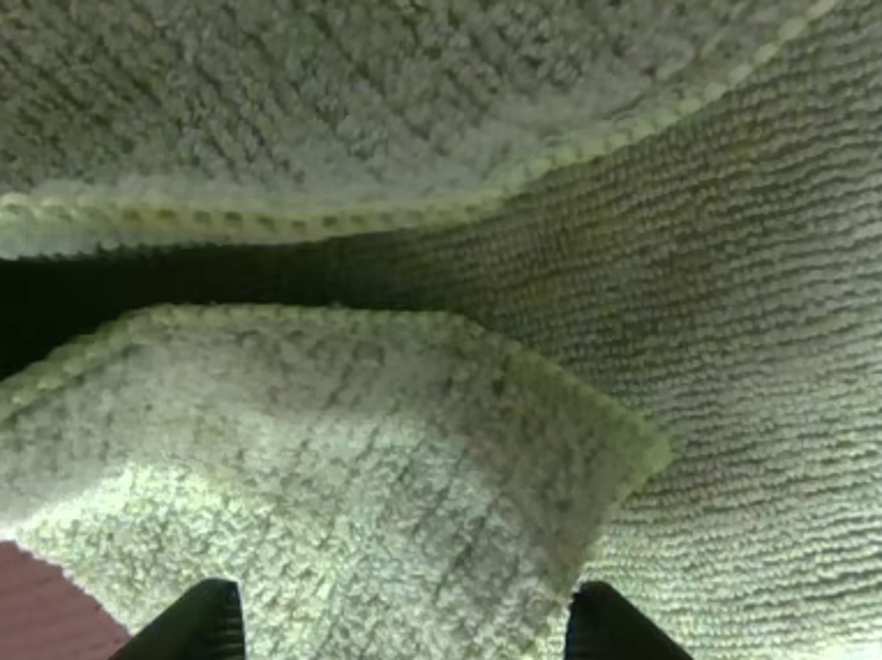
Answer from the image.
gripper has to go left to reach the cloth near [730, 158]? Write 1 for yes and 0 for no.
0

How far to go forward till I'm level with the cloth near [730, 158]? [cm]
1.7cm

